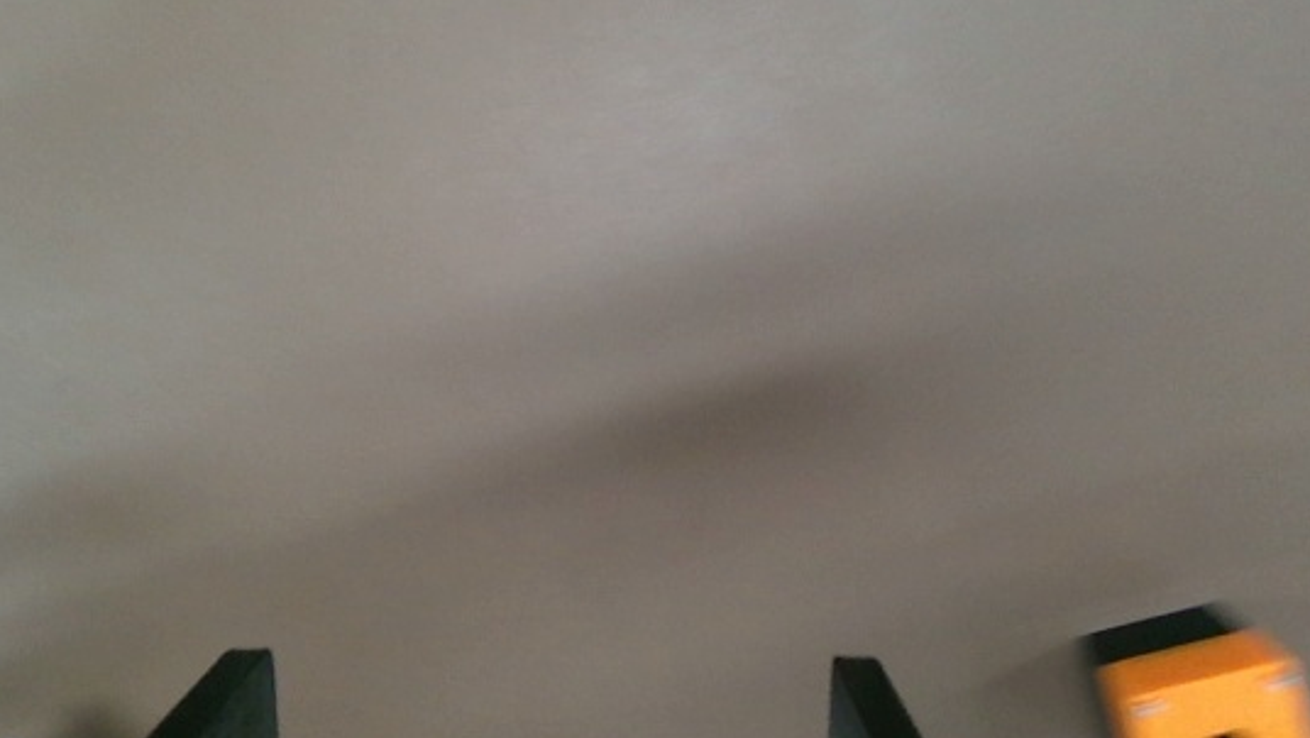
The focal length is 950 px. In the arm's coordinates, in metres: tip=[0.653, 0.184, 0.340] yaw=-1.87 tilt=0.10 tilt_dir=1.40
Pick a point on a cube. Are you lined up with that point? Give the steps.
Cube: at (1215, 729)
Going straight down, the gripper lands at: (664, 364)
Error right in the image ≈ 0.265 m
Error up in the image ≈ -0.167 m
Image right, in the arm's axes = (cos(yaw), sin(yaw)) = (cos(-1.87), sin(-1.87)) = (-0.295, -0.956)
Image up, in the arm's axes = (-sin(yaw), cos(yaw)) = (0.956, -0.295)
Move = error right · image right + error up · image up = 0.265 · (-0.295, -0.956) + (-0.167) · (0.956, -0.295) = (-0.238, -0.204) m
Target = tip + move = (0.653, 0.184) + (-0.238, -0.204) = (0.415, -0.020) m
Distance to move = √((-0.238)² + (-0.204)²) = 0.313 m
Lined up (within 0.02 m)? 0.313 ≥ 0.02, so no
